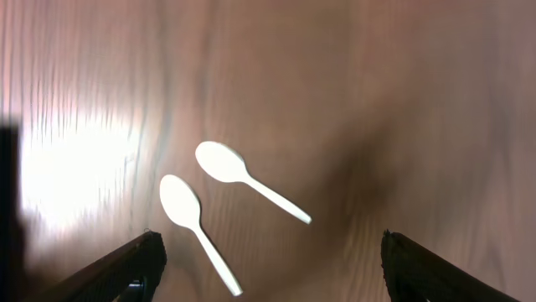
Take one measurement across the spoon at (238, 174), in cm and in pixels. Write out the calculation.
Actual span ≈ 17.3 cm
Opposite edges: (197, 146), (310, 222)
Span in pixels = sqrt((310 - 197)^2 + (222 - 146)^2) = 136 px
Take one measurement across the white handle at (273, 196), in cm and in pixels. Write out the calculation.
Actual span ≈ 9.9 cm
Opposite edges: (248, 179), (310, 221)
Span in pixels = sqrt((310 - 248)^2 + (221 - 179)^2) = 75 px
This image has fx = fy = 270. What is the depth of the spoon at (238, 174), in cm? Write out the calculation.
Depth = focal length * actual span / span in pixels = 270 * 17.3 / 136 = 34.3 cm
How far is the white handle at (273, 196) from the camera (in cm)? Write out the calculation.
Depth = focal length * actual span / span in pixels = 270 * 9.9 / 75 = 35.6 cm
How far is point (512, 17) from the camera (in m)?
0.419
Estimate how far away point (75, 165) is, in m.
0.296
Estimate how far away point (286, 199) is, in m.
0.349
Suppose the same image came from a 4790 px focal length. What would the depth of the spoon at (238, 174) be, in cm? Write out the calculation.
Depth = focal length * actual span / span in pixels = 4790 * 17.3 / 136 = 609.3 cm
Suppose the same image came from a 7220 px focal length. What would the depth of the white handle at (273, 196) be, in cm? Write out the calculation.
Depth = focal length * actual span / span in pixels = 7220 * 9.9 / 75 = 953.0 cm
